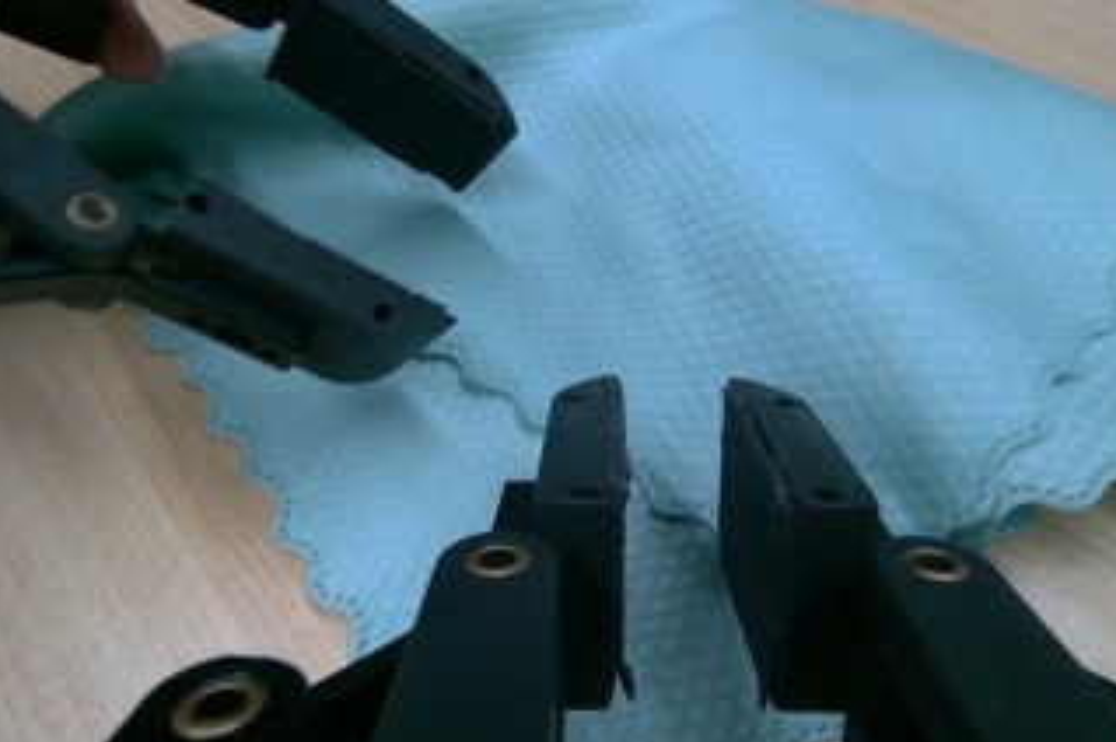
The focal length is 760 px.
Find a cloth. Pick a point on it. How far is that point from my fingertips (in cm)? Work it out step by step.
Where the fingertips would meet: at (671, 464), depth ≈ 11.2 cm
Cloth: at (848, 211), depth ≈ 13.0 cm
Forward = object depth − fingertip depth = 13.0 − 11.2 = 1.8 cm
Right of the fingertips ≈ 3.2 cm
Down from the fingertips ≈ -4.2 cm
Straight-line distance = √(forward² + right² + down²) = √(1.8² + 3.2² + (-4.2)²) = 5.6 cm
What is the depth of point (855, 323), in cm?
10.8
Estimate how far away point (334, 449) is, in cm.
13.1
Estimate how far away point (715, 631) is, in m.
0.095
